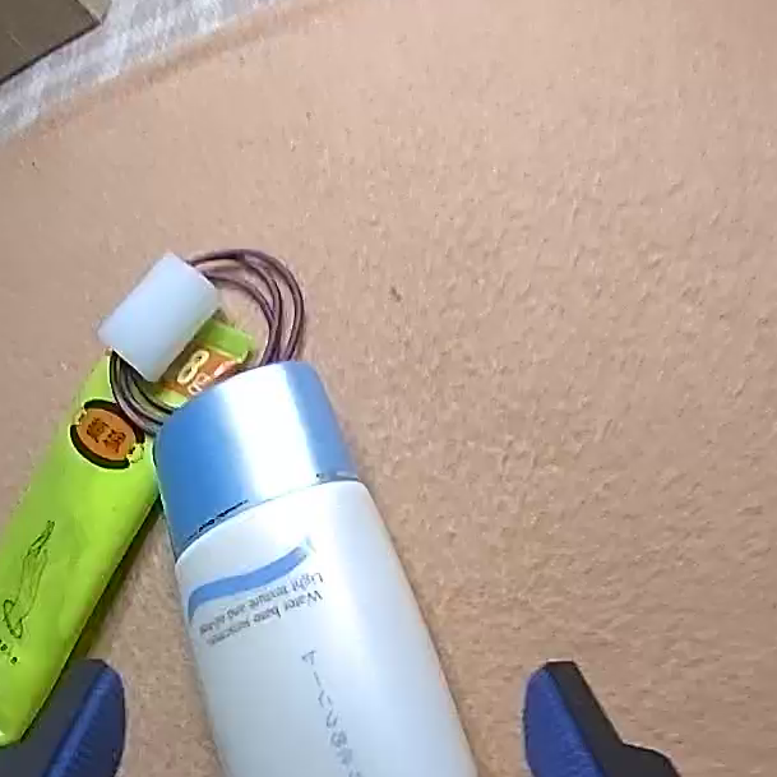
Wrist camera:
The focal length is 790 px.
Could you figure out which of the blue cap and the green tube is farther away?
green tube
Next: overall length of the blue cap. Measure in millimeters. Number only.
38
Can you measure the blue cap located at (263, 434) to the green tube located at (93, 491)? Measure in millimeters. Number only.
62
